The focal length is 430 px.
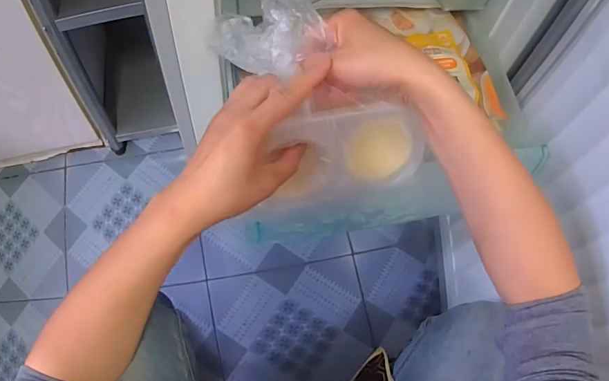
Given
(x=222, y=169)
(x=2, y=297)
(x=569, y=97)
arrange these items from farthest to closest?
(x=2, y=297)
(x=569, y=97)
(x=222, y=169)

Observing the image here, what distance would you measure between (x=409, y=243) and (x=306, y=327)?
11.14 inches

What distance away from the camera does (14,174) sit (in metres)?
0.809

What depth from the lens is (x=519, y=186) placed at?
28.3 centimetres

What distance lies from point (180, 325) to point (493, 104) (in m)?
0.452

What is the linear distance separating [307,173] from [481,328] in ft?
0.937

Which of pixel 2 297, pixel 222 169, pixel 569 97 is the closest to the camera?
pixel 222 169

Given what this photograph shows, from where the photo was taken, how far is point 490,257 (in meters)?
0.308

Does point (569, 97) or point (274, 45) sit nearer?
point (274, 45)

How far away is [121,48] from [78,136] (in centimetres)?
23.0

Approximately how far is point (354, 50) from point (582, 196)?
0.997ft

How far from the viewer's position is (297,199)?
38.2 centimetres

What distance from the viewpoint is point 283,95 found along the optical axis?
310mm

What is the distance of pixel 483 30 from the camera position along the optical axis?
0.536 metres

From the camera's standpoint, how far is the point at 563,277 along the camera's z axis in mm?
282

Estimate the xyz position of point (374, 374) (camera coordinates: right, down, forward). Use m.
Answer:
(0.091, 0.236, 0.505)

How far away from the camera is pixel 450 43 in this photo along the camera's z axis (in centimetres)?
52.1

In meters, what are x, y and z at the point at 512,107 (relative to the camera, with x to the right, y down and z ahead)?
(0.278, -0.106, 0.511)

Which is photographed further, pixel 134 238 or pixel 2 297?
pixel 2 297

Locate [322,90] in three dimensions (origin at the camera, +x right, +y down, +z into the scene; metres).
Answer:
(0.016, -0.084, 0.354)

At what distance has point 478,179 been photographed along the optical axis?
293 millimetres

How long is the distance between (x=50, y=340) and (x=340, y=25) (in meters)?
0.349
